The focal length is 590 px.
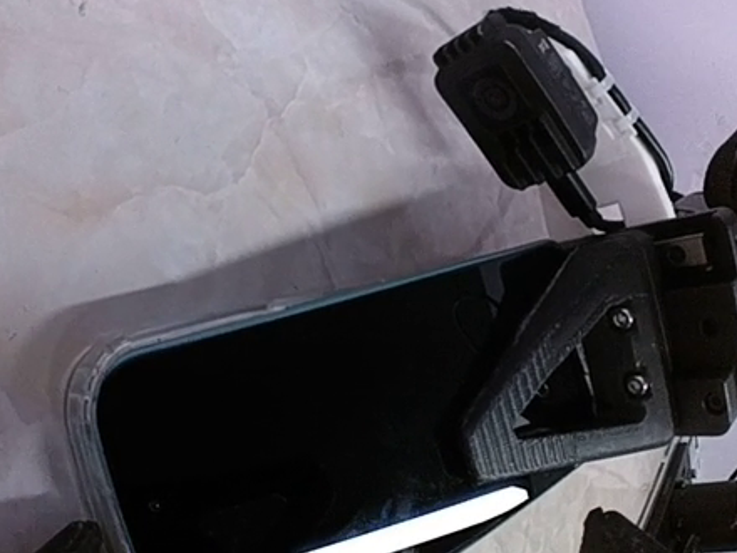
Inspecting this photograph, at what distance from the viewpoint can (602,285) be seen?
157 mm

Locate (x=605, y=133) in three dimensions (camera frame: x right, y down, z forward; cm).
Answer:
(7.9, -4.7, 18.3)

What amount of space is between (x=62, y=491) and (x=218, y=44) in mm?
113

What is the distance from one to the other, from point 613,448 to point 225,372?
113 millimetres

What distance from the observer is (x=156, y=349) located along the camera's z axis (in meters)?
0.11

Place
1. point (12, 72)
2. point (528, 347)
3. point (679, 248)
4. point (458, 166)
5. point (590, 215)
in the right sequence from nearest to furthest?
1. point (12, 72)
2. point (528, 347)
3. point (679, 248)
4. point (590, 215)
5. point (458, 166)

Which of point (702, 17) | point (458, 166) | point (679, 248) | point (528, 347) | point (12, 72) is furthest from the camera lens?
point (702, 17)

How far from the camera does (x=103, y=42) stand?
0.12 metres

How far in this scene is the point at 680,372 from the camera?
0.561 feet

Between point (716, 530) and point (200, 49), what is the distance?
49.5 cm

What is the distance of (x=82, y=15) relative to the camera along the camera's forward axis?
0.367 feet

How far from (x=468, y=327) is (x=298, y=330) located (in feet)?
0.16

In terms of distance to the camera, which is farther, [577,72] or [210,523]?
[577,72]

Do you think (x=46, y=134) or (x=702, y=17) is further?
(x=702, y=17)

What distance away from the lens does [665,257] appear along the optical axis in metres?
0.17

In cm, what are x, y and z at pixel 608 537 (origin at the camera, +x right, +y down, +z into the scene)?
(4.0, 4.3, 8.6)

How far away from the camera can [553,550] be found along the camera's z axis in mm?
252

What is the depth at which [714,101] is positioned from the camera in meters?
0.55

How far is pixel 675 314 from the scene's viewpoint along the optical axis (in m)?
0.17

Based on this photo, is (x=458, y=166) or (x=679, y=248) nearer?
(x=679, y=248)

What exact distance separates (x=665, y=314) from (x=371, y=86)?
12.3cm

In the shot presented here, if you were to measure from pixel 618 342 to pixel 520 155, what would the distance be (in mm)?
68

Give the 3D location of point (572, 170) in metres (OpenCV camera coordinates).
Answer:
(0.065, -0.033, 0.179)
